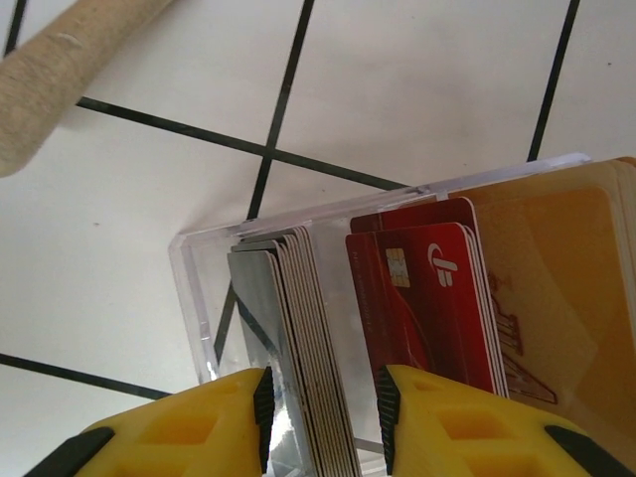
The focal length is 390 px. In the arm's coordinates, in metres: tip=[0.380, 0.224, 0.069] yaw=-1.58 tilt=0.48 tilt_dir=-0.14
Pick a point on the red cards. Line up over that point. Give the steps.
Red cards: pixel (427, 299)
Going straight down, the gripper lands at: (326, 387)
Offset right in the image ~ 0.026 m
Offset up in the image ~ 0.019 m
Image right, in the arm's axes = (cos(yaw), sin(yaw)) = (cos(-1.58), sin(-1.58)) = (-0.009, -1.000)
Image up, in the arm's axes = (-sin(yaw), cos(yaw)) = (1.000, -0.009)
Move = offset right * image right + offset up * image up = 0.026 * (-0.009, -1.000) + 0.019 * (1.000, -0.009) = (0.019, -0.026) m
Target = tip + move = (0.380, 0.224) + (0.019, -0.026) = (0.399, 0.198) m
Distance to move = sqrt(0.019**2 + (-0.026)**2) = 0.032 m
Lined up before moving (within 0.02 m)? 0.032 >= 0.02, so no
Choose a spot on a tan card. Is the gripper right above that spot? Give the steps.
Tan card: pixel (566, 268)
Going straight down, the gripper lands at: (326, 387)
Offset right in the image ~ 0.052 m
Offset up in the image ~ 0.027 m
Image right, in the arm's axes = (cos(yaw), sin(yaw)) = (cos(-1.58), sin(-1.58)) = (-0.009, -1.000)
Image up, in the arm's axes = (-sin(yaw), cos(yaw)) = (1.000, -0.009)
Move = offset right * image right + offset up * image up = 0.052 * (-0.009, -1.000) + 0.027 * (1.000, -0.009) = (0.027, -0.052) m
Target = tip + move = (0.380, 0.224) + (0.027, -0.052) = (0.407, 0.172) m
Distance to move = sqrt(0.027**2 + (-0.052)**2) = 0.059 m
Lined up (within 0.02 m)? 0.059 >= 0.02, so no
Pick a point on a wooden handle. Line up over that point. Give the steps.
Wooden handle: pixel (69, 70)
Going straight down, the gripper lands at: (326, 387)
Offset right in the image ~ -0.071 m
Offset up in the image ~ 0.086 m
Image right, in the arm's axes = (cos(yaw), sin(yaw)) = (cos(-1.58), sin(-1.58)) = (-0.009, -1.000)
Image up, in the arm's axes = (-sin(yaw), cos(yaw)) = (1.000, -0.009)
Move = offset right * image right + offset up * image up = -0.071 * (-0.009, -1.000) + 0.086 * (1.000, -0.009) = (0.087, 0.070) m
Target = tip + move = (0.380, 0.224) + (0.087, 0.070) = (0.467, 0.294) m
Distance to move = sqrt(0.087**2 + 0.070**2) = 0.112 m
Lined up before moving (within 0.02 m)? 0.112 >= 0.02, so no
